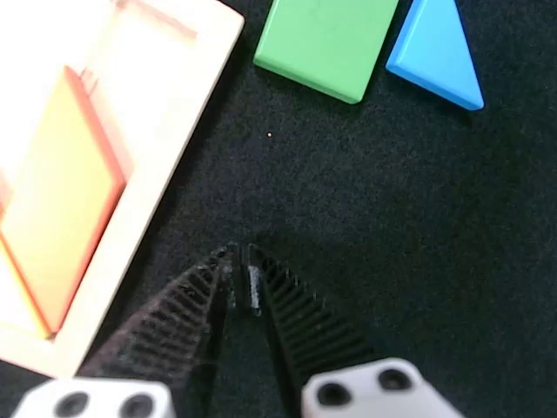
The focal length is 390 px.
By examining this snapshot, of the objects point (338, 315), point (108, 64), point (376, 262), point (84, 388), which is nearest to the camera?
point (84, 388)

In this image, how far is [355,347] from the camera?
8.7 centimetres

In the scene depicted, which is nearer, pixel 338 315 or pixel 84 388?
pixel 84 388

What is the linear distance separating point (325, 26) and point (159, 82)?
52mm

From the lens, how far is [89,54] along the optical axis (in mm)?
116

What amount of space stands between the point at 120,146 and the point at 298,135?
0.182 feet

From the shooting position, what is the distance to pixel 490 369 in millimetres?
153

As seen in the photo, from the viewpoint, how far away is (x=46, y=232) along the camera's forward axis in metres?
0.114

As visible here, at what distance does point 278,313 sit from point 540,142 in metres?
0.118

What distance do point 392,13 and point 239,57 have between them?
0.160ft

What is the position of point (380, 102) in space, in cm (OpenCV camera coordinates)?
(3.6, -3.4, 13.3)

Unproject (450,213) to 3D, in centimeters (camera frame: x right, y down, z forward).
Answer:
(6.3, 0.4, 14.2)

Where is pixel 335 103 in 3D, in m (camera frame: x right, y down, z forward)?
(0.020, -0.033, 0.131)

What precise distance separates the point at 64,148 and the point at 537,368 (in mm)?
188

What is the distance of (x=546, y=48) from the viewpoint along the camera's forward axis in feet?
0.464

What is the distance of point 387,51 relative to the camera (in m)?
0.131

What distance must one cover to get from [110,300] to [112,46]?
76 mm

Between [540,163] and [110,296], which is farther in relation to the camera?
[540,163]

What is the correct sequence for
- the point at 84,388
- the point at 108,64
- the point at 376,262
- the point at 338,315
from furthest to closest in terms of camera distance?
1. the point at 376,262
2. the point at 108,64
3. the point at 338,315
4. the point at 84,388

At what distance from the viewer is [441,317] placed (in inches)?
5.77

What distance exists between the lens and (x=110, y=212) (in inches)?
4.61

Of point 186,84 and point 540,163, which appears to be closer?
point 186,84

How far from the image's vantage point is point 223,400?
0.136 meters
